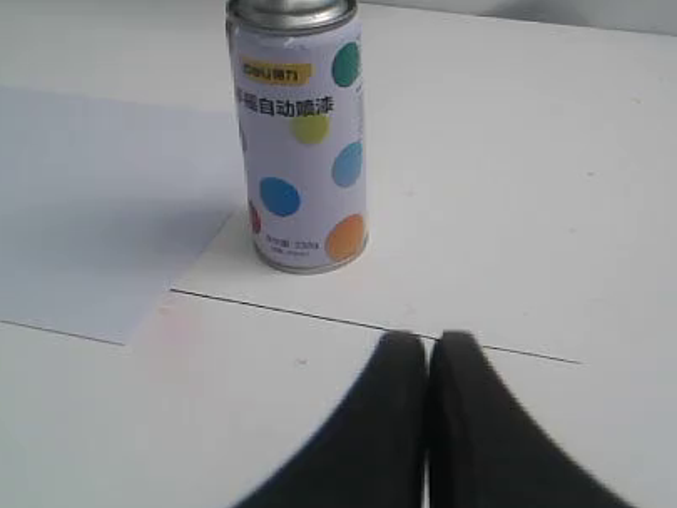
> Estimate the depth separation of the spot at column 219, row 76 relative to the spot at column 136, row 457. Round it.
11 inches
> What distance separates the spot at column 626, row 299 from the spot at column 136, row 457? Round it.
9 inches
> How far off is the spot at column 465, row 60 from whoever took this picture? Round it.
25 inches
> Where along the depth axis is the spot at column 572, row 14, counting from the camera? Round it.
27 inches
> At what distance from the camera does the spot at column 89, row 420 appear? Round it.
14 inches
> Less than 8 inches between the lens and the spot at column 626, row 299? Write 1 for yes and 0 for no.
0
